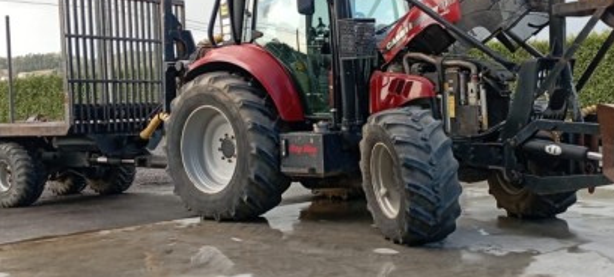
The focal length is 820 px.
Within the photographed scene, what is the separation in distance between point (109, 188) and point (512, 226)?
5.70 meters

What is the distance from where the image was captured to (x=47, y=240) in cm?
709

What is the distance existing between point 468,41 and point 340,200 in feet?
10.5

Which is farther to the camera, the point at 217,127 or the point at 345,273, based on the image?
the point at 217,127

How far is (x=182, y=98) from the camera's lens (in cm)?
788

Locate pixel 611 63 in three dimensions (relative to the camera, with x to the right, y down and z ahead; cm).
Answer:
(601, -147, 1595)

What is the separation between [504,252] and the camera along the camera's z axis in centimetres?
583

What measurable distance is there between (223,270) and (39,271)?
4.25 ft

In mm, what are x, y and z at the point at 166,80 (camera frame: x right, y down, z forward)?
(-1493, -616, 8687)

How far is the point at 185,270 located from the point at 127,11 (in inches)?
197

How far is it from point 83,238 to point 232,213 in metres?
1.31

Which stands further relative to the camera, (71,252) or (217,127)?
(217,127)

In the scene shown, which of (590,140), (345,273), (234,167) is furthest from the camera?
(234,167)

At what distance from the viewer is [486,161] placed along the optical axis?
253 inches

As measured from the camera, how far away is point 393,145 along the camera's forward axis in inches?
232

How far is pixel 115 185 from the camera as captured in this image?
10639 millimetres

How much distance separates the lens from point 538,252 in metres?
5.79

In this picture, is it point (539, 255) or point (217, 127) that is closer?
point (539, 255)

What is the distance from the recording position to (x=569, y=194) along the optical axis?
718cm

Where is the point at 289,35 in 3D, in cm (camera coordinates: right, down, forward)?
(-16, -95, 753)

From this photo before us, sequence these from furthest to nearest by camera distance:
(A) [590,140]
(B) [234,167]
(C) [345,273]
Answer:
1. (B) [234,167]
2. (A) [590,140]
3. (C) [345,273]

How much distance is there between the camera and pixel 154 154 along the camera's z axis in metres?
9.33

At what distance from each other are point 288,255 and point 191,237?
4.11ft
